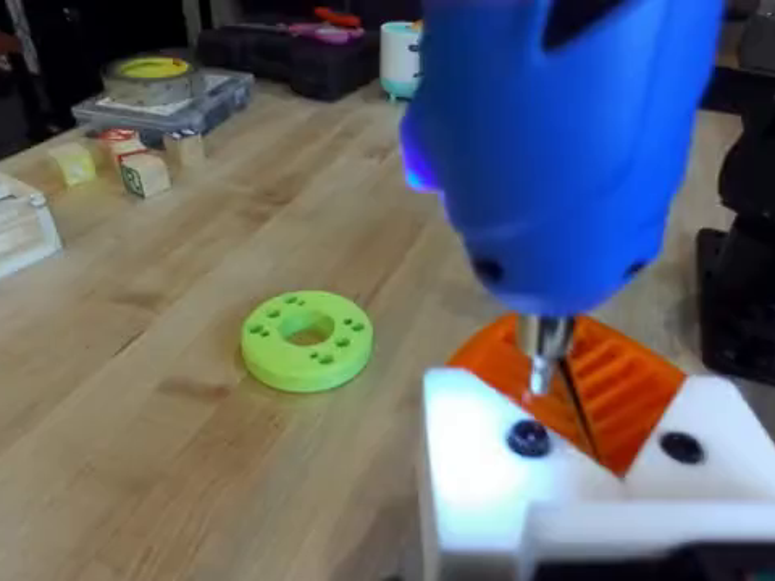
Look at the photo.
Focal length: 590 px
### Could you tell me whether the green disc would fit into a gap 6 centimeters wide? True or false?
false

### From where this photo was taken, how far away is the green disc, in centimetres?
41.9 centimeters or so.

